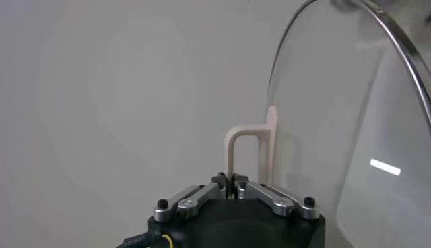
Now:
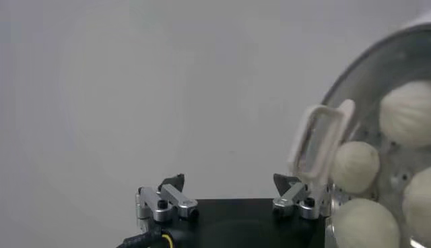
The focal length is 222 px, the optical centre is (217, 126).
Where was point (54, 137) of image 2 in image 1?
[53, 35]
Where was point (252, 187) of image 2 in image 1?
[276, 41]
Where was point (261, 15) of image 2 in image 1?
out of view
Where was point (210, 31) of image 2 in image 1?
out of view
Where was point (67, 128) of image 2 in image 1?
[63, 21]
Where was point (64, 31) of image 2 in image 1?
out of view
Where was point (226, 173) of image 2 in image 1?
[245, 31]
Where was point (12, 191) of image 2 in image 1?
[33, 101]
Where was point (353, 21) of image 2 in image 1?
out of view
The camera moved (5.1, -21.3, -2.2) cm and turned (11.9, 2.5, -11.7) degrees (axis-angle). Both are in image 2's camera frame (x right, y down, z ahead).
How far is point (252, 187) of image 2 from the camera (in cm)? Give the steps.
Same point in image 1: (276, 41)
Lens distortion: small
With the camera's turn undone = (276, 41) rotated by (-11.9, -2.5, 11.7) degrees = (274, 103)
Parallax in y = 103 − 187 = -84 px
Pixels from centre = 103 − 126 = -23 px
Depth = (focal length × move down − pixels from centre × move ahead) ÷ parallax = (222 × (-21.3) − (-23) × (-2.2)) ÷ (-84) = (-4728.6 − 50.6) ÷ (-84) = -4779.2 ÷ (-84) = 56.9 cm
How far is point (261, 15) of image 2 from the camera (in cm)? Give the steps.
Same point in image 1: out of view, so can't triangulate
Depth ≈ 56.5 cm
